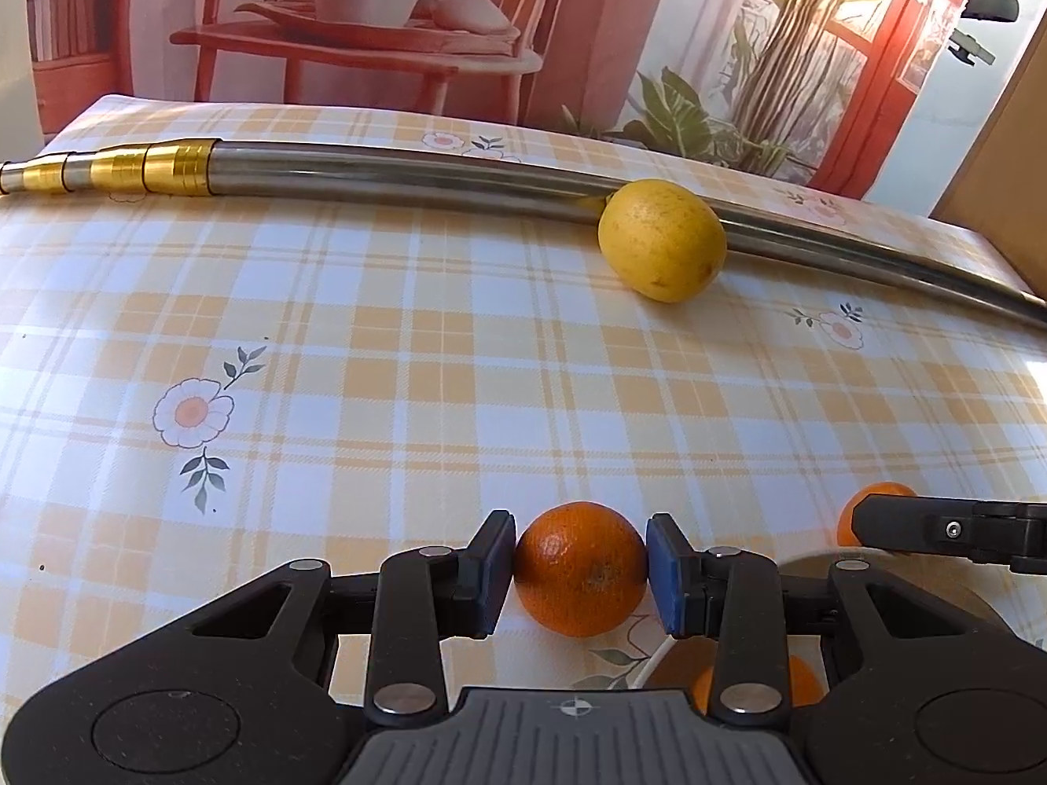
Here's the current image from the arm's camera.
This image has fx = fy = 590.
which is nearer, the metal pole or the checked worktop
Answer: checked worktop
Tell which is farther away: the lemon or the orange.
Answer: lemon
Give the 3D distance separating the lemon @ (661, 240) and the metal pole @ (431, 170). Give it in inches. Round it.
Answer: 5
